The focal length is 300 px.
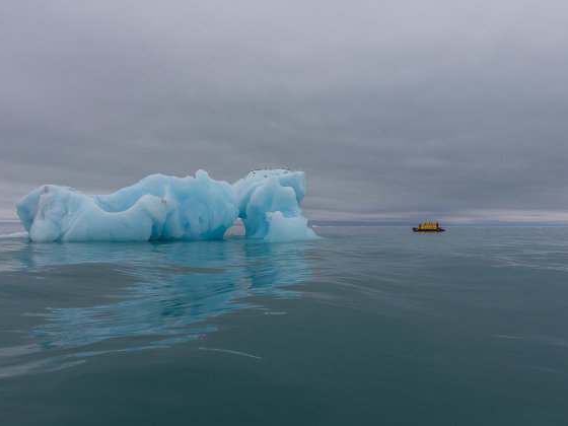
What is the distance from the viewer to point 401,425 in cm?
209

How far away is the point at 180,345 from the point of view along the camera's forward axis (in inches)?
129

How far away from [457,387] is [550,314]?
137 inches

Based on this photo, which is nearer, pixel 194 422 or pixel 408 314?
pixel 194 422

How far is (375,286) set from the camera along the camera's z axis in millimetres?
6728

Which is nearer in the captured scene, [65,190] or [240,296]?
[240,296]

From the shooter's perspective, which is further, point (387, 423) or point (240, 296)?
point (240, 296)

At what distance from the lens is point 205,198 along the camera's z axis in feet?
73.4

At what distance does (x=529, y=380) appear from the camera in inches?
107

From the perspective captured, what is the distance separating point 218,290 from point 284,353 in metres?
3.31

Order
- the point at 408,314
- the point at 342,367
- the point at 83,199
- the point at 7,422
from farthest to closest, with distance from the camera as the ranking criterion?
the point at 83,199
the point at 408,314
the point at 342,367
the point at 7,422

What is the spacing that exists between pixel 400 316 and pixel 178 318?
10.7 ft

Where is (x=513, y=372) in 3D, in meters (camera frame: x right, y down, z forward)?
(2.17, 1.52, 2.86)

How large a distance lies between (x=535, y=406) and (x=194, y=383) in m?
2.70

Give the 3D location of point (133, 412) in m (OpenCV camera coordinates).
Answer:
(-1.07, 1.42, 2.15)

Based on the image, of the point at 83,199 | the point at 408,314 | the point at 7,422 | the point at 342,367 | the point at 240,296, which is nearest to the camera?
the point at 7,422

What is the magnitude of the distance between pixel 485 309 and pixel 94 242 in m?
19.7

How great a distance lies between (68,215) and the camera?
18.6m

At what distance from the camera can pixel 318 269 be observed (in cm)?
914

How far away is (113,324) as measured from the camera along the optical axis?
13.1ft

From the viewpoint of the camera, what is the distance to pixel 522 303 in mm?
5420

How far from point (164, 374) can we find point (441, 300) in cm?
492

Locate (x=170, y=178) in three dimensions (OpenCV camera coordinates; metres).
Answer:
(-8.13, -2.48, 21.64)
